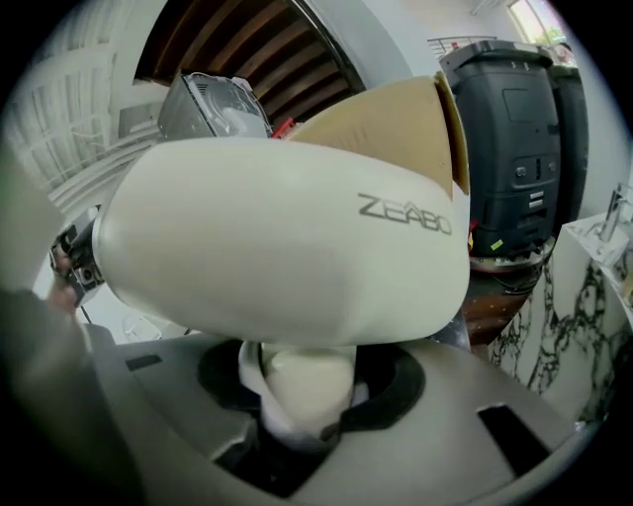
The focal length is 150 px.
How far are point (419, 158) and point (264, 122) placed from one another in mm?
1029

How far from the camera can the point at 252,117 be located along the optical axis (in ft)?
2.328

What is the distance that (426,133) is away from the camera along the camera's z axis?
192 millimetres

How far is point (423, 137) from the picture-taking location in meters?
0.199

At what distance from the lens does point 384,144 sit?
0.759ft

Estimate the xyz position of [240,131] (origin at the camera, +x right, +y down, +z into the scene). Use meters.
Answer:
(-0.414, -0.660, 0.657)

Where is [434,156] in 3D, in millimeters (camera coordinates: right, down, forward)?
(232, -180, 215)

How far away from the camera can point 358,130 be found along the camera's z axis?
0.226 metres

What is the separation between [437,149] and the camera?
0.204 m

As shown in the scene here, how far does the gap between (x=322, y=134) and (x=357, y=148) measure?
72 mm

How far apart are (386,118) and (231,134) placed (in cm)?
82.1

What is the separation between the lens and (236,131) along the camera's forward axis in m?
0.645

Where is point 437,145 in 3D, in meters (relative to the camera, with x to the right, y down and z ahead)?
(0.232, -0.196, 0.199)

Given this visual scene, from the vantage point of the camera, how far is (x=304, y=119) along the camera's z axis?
5.469ft

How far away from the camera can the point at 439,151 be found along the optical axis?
205 mm
